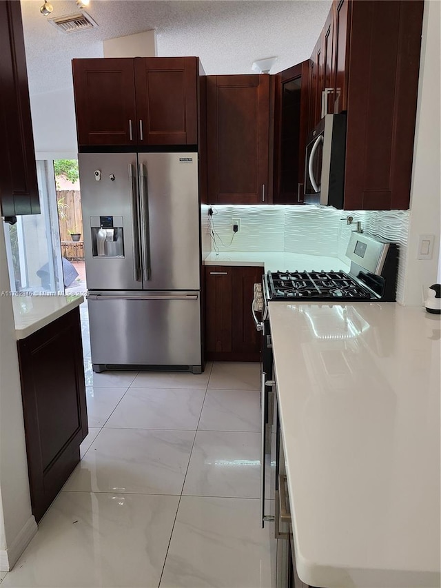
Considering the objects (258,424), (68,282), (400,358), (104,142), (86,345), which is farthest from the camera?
(68,282)

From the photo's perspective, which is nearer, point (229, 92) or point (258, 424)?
point (258, 424)

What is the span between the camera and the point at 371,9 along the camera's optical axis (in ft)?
5.71

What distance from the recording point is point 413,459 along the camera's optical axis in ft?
2.66

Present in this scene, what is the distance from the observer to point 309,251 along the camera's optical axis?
3902mm

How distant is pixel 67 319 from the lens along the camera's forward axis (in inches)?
84.0

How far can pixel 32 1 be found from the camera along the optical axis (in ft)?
8.86

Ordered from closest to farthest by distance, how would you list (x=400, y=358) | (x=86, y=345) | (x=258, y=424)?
1. (x=400, y=358)
2. (x=258, y=424)
3. (x=86, y=345)

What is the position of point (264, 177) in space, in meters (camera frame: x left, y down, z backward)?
(-0.36, -0.96, -3.52)

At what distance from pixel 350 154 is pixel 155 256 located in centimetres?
180

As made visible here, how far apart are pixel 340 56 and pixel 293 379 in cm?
152

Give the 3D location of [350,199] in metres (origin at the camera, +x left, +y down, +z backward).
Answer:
(-0.59, -0.43, -1.94)

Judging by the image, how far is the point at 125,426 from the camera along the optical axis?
270cm

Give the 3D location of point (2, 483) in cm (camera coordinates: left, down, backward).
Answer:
(80, 69, -157)

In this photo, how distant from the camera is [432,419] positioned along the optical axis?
963 mm

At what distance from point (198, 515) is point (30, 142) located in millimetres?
1790

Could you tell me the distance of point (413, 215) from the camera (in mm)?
1920

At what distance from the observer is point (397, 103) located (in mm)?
1847

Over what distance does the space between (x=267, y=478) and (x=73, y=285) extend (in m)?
4.90

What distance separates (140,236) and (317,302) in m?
1.66

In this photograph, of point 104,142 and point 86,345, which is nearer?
point 104,142

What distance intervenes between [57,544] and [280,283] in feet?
5.44

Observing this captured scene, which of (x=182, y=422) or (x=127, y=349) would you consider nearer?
(x=182, y=422)
